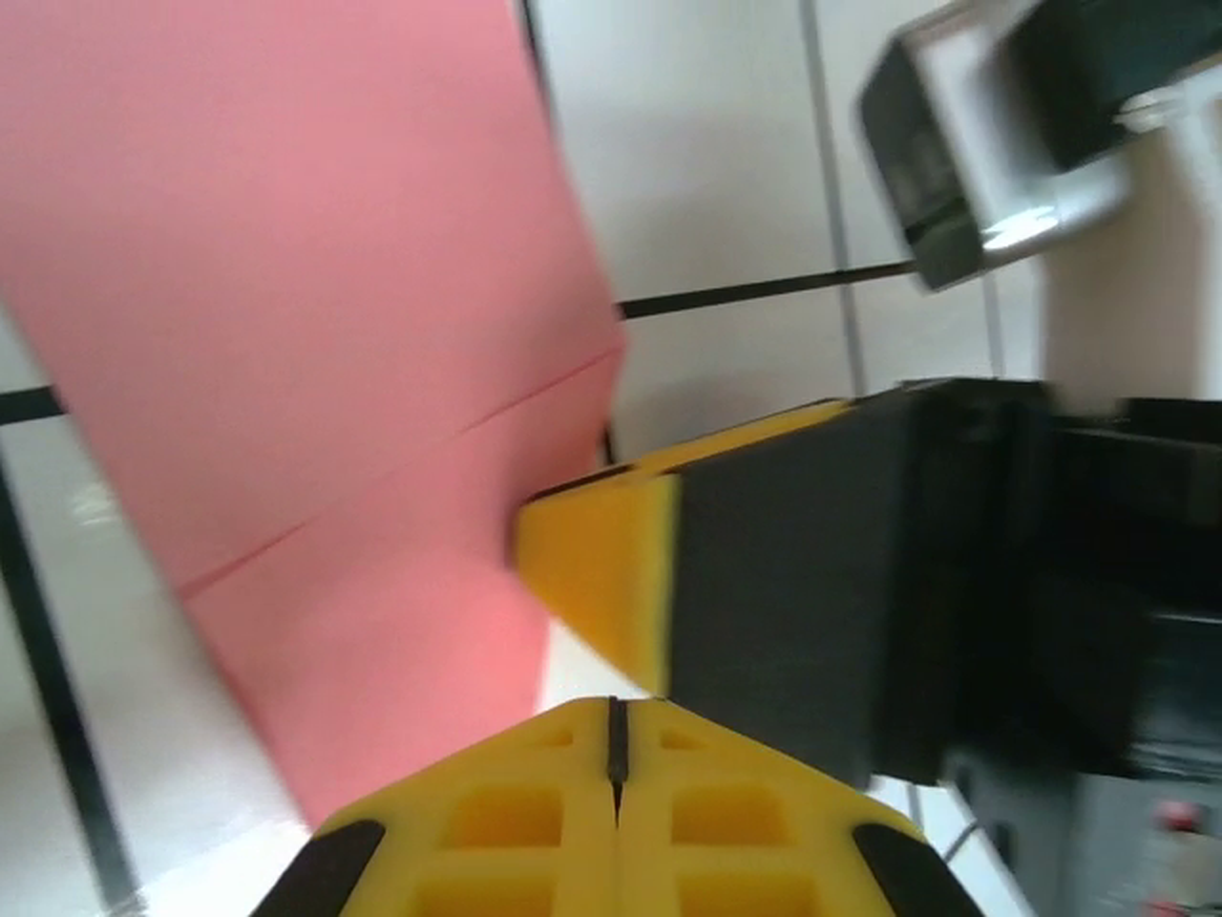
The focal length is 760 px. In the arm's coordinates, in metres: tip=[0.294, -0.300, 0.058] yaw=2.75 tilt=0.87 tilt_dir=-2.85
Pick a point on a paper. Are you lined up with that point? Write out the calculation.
Paper: pixel (325, 325)
Where the gripper would land, going straight down: (421, 667)
Gap right in the picture ≈ -0.018 m
Gap up in the picture ≈ 0.057 m
Picture right, in the arm's axes = (cos(yaw), sin(yaw)) = (cos(2.75), sin(2.75)) = (-0.924, 0.382)
Picture up, in the arm's axes = (-sin(yaw), cos(yaw)) = (-0.382, -0.924)
Move = gap right × picture right + gap up × picture up = -0.018 × (-0.924, 0.382) + 0.057 × (-0.382, -0.924) = (-0.005, -0.060) m
New position = tip + move = (0.294, -0.300) + (-0.005, -0.060) = (0.289, -0.360) m
Length of the move = √((-0.005)² + (-0.060)²) = 0.060 m
Lined up (within 0.02 m)? 0.060 ≥ 0.02, so no
